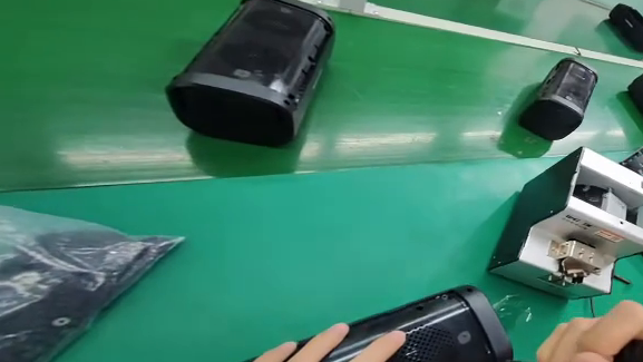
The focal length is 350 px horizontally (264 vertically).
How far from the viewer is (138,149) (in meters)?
0.48

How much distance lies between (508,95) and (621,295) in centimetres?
53.9

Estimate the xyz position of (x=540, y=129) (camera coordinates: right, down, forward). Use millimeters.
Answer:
(336, -126, 528)

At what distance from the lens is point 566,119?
489 millimetres

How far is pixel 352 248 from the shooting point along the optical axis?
0.39 m

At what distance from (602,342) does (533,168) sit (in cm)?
43.7

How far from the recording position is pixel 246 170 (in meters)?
0.49

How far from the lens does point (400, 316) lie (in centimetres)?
28.1

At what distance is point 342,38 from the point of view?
63.1 centimetres

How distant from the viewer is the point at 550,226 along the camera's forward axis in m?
0.33

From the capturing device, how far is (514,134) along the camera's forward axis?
559 millimetres

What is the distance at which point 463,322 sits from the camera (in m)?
0.26

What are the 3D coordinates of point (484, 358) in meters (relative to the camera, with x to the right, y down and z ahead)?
(0.109, 0.185, 0.248)

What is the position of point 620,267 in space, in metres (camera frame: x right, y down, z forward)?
(0.399, 0.171, 0.388)
